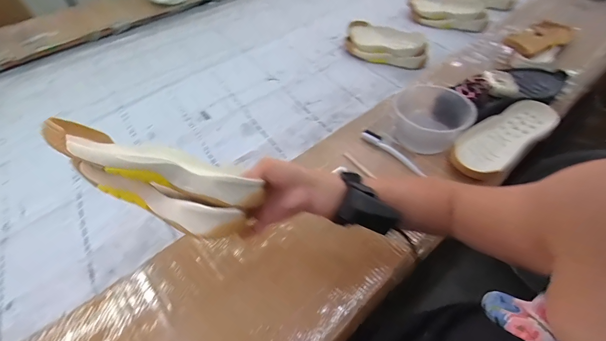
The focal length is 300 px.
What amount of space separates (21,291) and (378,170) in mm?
622

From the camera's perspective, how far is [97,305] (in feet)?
1.335

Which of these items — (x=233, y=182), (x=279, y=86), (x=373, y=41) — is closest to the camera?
(x=233, y=182)

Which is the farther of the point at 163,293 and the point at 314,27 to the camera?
the point at 314,27

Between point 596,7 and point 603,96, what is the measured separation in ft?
1.388

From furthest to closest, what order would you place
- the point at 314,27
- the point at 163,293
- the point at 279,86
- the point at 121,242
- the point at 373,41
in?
the point at 314,27 → the point at 373,41 → the point at 279,86 → the point at 121,242 → the point at 163,293

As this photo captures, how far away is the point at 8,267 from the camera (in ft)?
1.609

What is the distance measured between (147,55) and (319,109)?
2.066 feet

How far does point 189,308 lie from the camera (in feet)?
1.310

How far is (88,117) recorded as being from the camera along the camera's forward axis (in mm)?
789

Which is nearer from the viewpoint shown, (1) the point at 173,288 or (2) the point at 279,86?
(1) the point at 173,288

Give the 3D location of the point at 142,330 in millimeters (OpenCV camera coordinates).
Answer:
(-208, 208, 382)

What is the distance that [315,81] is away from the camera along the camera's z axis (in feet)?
2.591

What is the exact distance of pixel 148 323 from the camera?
0.387 meters

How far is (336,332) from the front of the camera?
386 mm

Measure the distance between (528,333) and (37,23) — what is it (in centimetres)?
137.2

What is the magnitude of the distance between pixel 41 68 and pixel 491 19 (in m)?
1.421

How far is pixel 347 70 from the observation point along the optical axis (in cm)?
81.9

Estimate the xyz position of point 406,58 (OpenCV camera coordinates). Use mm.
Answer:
(276, -300, 803)

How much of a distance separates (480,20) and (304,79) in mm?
577

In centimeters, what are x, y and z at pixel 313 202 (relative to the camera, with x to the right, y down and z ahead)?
(1.2, 3.7, 34.5)

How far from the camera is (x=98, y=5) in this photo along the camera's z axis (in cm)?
106.6

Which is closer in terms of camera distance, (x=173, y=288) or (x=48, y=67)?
(x=173, y=288)
